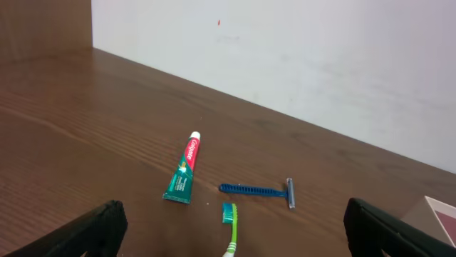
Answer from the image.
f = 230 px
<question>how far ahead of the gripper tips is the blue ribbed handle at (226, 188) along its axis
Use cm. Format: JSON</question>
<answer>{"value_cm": 19.0}</answer>
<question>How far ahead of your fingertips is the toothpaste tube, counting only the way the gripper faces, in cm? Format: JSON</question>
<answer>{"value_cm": 15.9}</answer>
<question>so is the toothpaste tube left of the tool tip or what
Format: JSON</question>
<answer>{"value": true}</answer>
